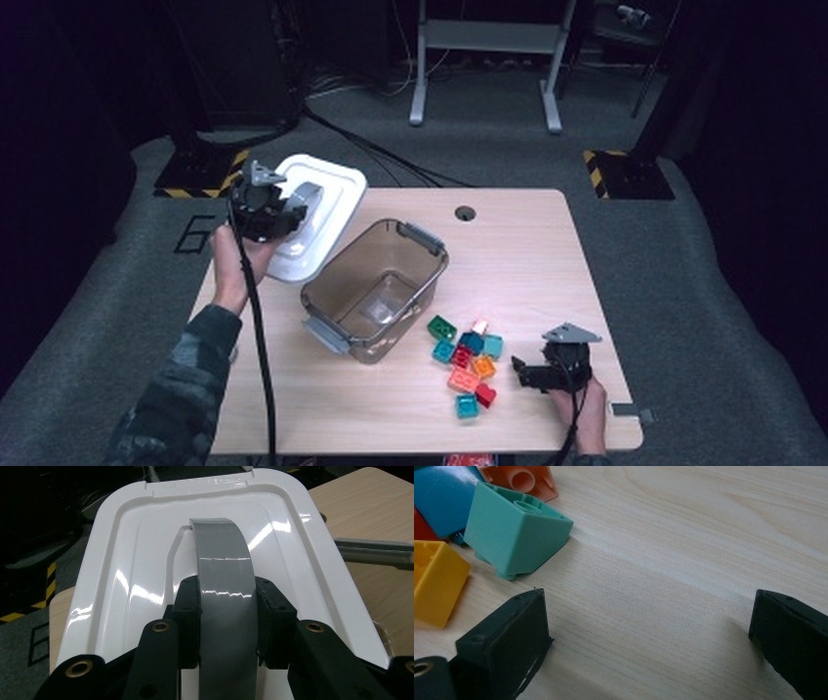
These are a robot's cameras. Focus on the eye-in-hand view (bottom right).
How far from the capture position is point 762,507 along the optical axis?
0.440 feet

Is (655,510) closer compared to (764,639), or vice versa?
(764,639)

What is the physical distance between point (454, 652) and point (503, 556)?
44 millimetres

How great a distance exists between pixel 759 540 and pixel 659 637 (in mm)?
77

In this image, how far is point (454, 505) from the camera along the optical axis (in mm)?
112

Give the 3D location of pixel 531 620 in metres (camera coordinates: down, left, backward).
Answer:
(0.012, 0.028, -0.074)

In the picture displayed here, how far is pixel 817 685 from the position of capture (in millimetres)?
59

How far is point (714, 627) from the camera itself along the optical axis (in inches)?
3.97

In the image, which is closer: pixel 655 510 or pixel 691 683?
pixel 691 683

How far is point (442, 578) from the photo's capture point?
0.319ft

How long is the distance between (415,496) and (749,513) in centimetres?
16.8

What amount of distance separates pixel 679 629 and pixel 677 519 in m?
0.06

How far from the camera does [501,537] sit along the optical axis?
10.0cm

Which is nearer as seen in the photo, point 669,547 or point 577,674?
point 577,674

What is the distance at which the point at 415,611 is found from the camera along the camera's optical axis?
0.285 ft

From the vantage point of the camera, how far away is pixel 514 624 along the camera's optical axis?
6.5cm

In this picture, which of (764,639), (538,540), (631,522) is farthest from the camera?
(631,522)

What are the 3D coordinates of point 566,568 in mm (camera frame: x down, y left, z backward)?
(-7, 27, -117)

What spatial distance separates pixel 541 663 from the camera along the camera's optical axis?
9.5 cm

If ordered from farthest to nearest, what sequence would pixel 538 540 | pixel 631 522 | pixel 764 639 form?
pixel 631 522
pixel 538 540
pixel 764 639

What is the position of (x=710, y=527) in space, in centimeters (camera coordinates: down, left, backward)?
(-3.1, -5.0, -12.8)

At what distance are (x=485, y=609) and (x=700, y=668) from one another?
0.323 ft
